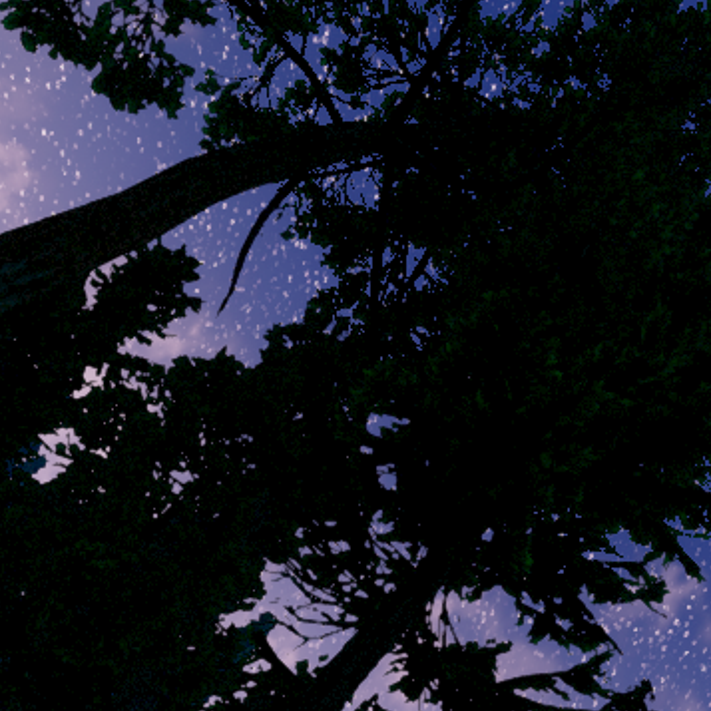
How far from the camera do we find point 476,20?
95.5ft

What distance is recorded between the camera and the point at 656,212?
20.1m

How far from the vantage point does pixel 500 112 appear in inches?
1165

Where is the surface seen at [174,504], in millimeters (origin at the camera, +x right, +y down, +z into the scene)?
(-4918, 4304, 18045)

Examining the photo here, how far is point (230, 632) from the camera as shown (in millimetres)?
20051

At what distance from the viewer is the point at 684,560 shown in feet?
88.0

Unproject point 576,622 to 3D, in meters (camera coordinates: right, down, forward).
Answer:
(10.41, 12.61, 27.31)

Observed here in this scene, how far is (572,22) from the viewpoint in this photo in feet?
119

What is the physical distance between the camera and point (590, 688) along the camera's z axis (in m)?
21.2

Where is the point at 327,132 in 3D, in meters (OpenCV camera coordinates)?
(-0.61, -6.21, 20.05)

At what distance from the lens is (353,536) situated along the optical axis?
72.2 feet

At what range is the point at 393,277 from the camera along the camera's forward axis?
97.5 ft
